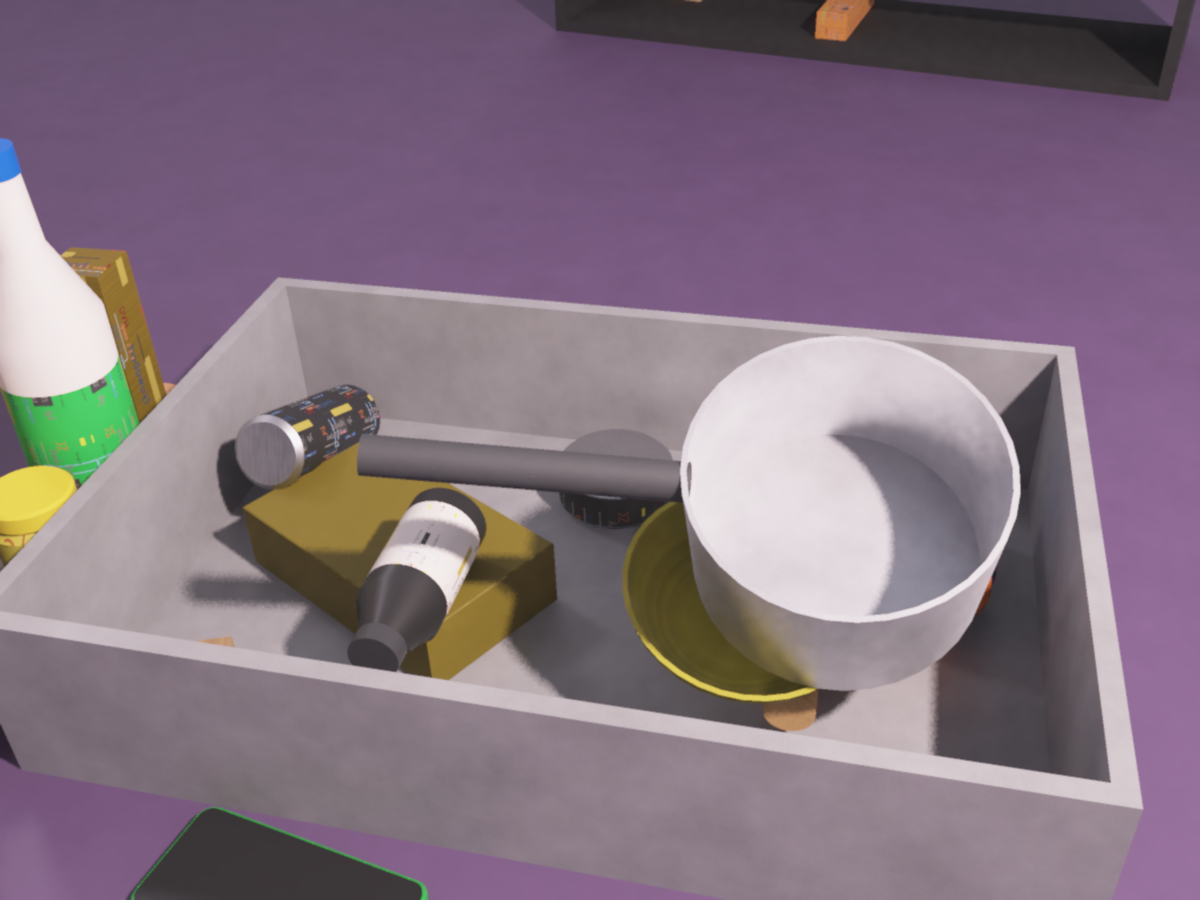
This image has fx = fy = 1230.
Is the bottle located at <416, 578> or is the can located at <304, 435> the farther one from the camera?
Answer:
the can
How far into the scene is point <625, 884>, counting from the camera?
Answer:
65.4 centimeters
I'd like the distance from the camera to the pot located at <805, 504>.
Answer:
72.4 centimeters
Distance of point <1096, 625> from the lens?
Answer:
63.2 centimeters
